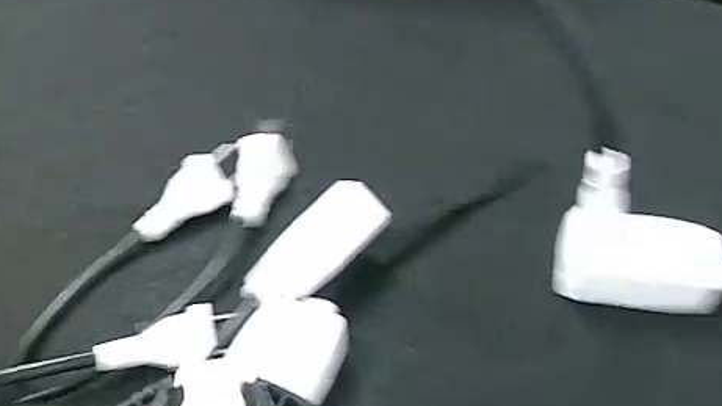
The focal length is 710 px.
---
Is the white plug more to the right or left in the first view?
left
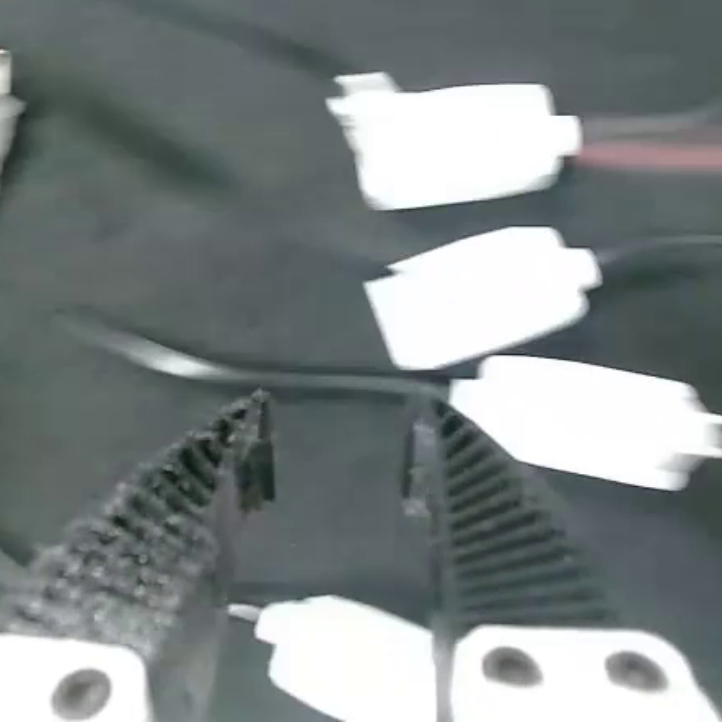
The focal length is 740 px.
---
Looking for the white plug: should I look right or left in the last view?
right
